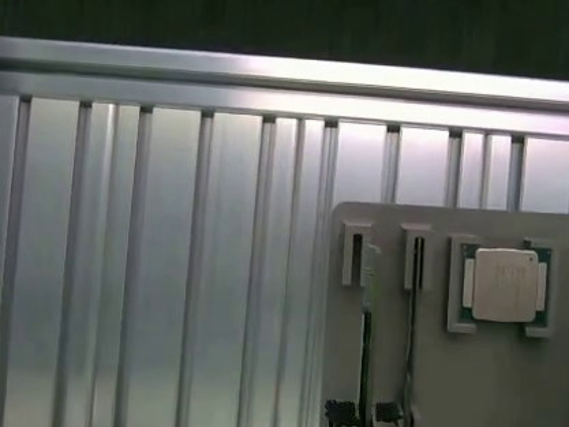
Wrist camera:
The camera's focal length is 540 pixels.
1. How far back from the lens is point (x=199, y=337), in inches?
14 in
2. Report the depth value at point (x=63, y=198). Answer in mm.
359 mm
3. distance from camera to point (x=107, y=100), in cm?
36 cm
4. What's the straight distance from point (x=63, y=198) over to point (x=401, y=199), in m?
0.22 m
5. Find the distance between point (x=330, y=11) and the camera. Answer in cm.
120 cm
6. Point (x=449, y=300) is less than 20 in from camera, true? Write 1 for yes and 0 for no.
1
